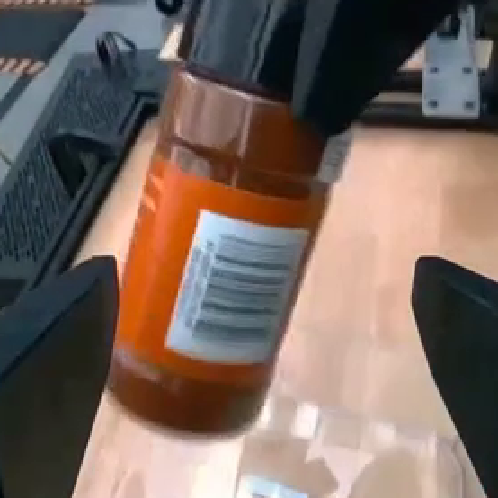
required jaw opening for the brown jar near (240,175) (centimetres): 3.9
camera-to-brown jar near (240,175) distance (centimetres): 12.0
